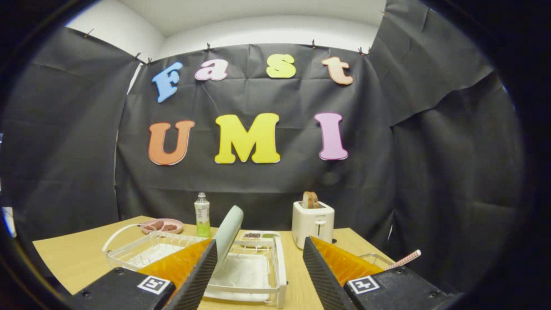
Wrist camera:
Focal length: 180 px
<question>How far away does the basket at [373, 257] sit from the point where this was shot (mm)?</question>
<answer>~373 mm.</answer>
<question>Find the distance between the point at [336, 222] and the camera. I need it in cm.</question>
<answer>~86.3 cm.</answer>
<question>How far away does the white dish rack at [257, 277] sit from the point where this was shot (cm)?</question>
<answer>~31.0 cm.</answer>
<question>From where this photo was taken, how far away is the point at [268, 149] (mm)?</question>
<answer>~916 mm.</answer>
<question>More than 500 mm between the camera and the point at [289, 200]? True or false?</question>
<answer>True.</answer>
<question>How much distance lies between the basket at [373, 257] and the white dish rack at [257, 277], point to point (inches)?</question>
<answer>~13.3 in.</answer>
